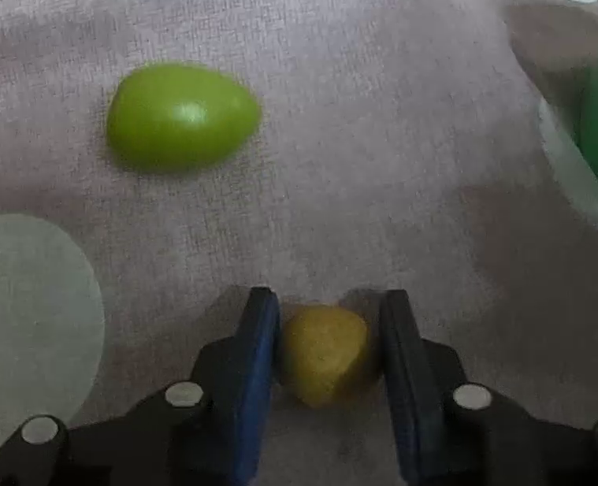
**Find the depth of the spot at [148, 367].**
roughly 12.3 centimeters

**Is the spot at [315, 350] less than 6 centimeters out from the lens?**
no

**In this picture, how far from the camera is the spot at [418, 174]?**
roughly 13.8 centimeters

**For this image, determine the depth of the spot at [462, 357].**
roughly 12.3 centimeters

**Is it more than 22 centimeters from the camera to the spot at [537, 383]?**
no

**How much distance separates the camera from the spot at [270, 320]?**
roughly 11.3 centimeters

